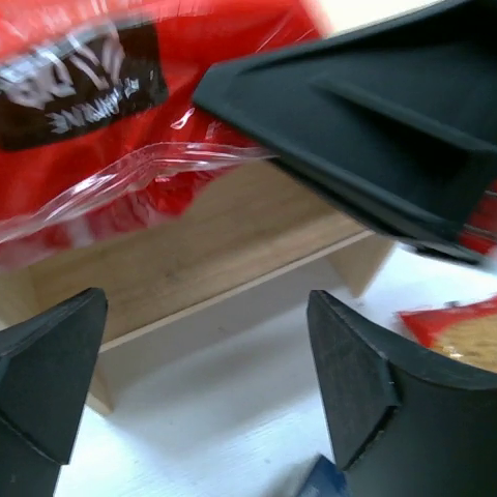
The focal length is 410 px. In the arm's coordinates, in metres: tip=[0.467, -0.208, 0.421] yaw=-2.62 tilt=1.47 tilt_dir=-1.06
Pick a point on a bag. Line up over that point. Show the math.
Bag: pixel (53, 135)
Spot straight below the gripper: (209, 452)
Offset right in the picture: about -0.039 m
Offset up in the picture: about 0.016 m
Picture right, in the arm's axes = (cos(yaw), sin(yaw)) = (cos(-2.62), sin(-2.62)) = (-0.867, -0.498)
Picture up, in the arm's axes = (-sin(yaw), cos(yaw)) = (0.498, -0.867)
Move = offset right * picture right + offset up * picture up = -0.039 * (-0.867, -0.498) + 0.016 * (0.498, -0.867) = (0.042, 0.006) m
New position = tip + move = (0.467, -0.208) + (0.042, 0.006) = (0.509, -0.202) m
Length of the move = sqrt(0.042^2 + 0.006^2) = 0.042 m
Lined up before the move (within 0.02 m)? 0.042 >= 0.02, so no
